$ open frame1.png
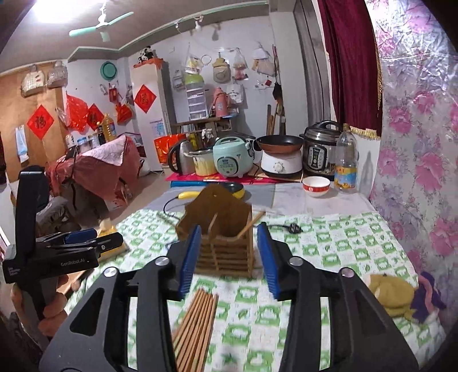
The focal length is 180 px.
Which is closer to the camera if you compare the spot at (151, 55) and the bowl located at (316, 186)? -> The bowl located at (316, 186).
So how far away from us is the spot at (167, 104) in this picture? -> 92.3 in.
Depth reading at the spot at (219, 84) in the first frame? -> 85.5 in.
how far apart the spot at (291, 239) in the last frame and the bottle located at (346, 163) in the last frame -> 17.4 in.
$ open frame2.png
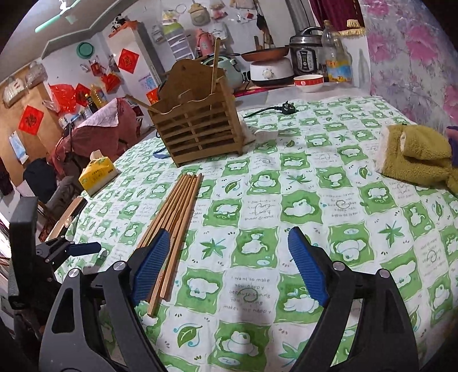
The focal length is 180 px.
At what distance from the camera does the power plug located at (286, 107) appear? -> 15.6 in.
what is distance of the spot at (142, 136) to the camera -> 95.6 in.
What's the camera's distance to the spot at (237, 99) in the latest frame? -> 29.1 in.
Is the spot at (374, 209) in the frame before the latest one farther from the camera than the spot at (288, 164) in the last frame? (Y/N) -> Y.
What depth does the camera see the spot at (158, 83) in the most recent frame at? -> 80.3 in.
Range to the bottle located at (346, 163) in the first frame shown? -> 24.4 in.
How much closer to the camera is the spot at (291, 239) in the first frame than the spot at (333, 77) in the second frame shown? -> 2.8 in.
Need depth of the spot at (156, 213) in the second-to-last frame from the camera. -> 27.1 in.
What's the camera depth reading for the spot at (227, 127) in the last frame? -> 11.2 in.
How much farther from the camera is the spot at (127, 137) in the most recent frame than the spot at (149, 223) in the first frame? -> 48.0 in.
